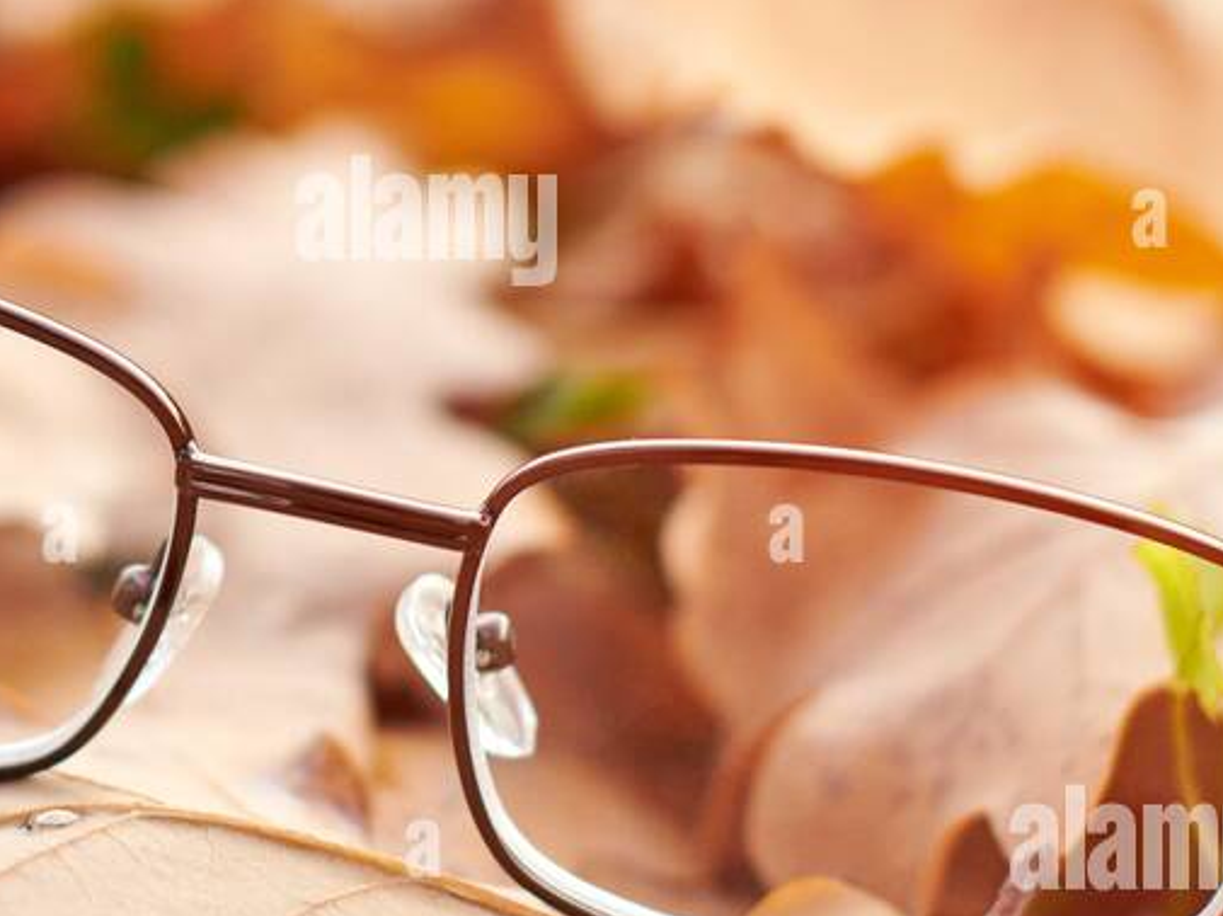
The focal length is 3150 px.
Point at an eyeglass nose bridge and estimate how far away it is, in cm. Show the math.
Pixel: (330, 500)
Endpoints: (187, 468), (478, 536)
Size in the image = √((478 - 187)² + (536 - 468)²) = 299 px
Actual size ≈ 1.9 cm
Depth = focal length · actual size / size in the image = 3150 · 1.9 / 299 = 20.0 cm
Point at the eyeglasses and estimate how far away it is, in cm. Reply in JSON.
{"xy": [555, 611], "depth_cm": 21.6}
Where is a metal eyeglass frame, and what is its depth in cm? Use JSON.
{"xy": [320, 497], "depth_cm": 20.1}
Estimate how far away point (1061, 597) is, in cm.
19.8
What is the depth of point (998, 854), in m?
0.193
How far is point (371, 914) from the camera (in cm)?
18.3
